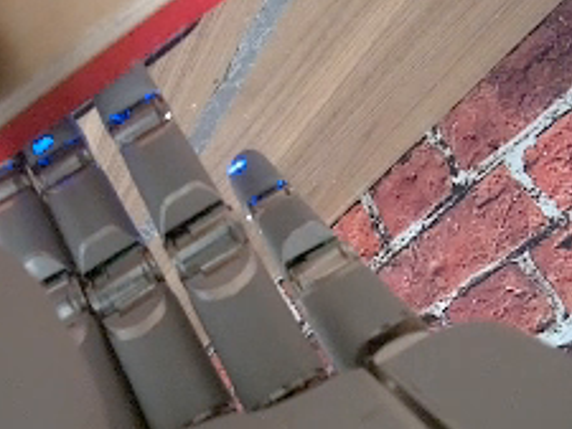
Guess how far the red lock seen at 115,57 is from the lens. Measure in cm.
roughly 11.9 centimeters
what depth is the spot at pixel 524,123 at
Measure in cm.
roughly 50.3 centimeters
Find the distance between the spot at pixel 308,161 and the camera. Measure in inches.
roughly 19.0 inches
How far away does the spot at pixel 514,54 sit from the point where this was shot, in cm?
roughly 50.3 centimeters
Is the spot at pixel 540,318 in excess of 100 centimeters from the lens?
nope
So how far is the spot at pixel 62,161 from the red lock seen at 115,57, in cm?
roughly 2.3 centimeters
